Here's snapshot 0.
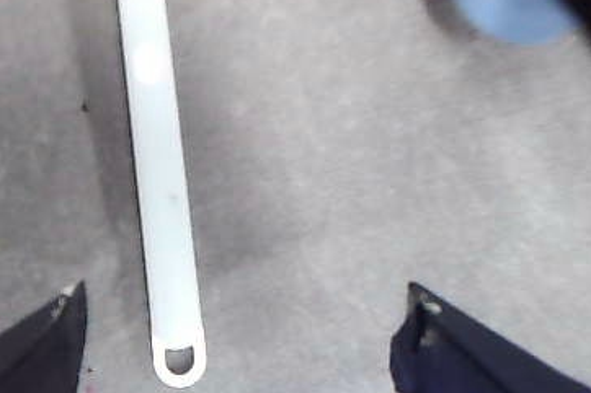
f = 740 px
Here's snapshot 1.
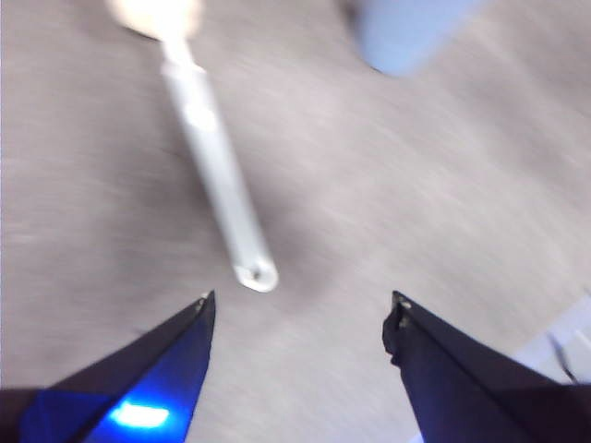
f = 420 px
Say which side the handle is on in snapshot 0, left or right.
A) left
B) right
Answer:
A
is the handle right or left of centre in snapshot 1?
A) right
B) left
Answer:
B
